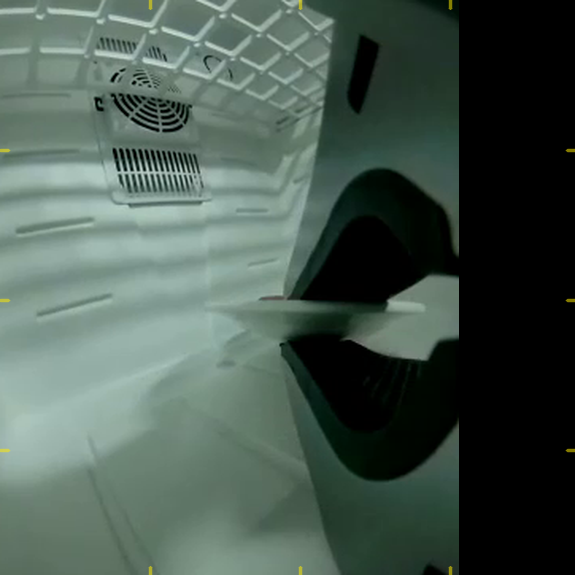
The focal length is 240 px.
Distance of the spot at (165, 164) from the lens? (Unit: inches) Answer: Approximately 7.8 inches
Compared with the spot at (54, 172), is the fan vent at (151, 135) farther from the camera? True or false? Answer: True
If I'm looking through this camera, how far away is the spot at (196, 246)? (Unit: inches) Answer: Approximately 8.5 inches
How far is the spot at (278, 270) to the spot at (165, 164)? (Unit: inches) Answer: Approximately 6.9 inches
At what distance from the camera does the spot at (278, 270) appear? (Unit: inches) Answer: Approximately 12.0 inches
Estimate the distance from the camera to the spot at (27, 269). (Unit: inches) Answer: Approximately 4.5 inches
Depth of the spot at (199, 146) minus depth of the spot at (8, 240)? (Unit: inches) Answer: Approximately 4.7 inches
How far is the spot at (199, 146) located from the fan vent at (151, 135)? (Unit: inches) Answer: Approximately 2.1 inches
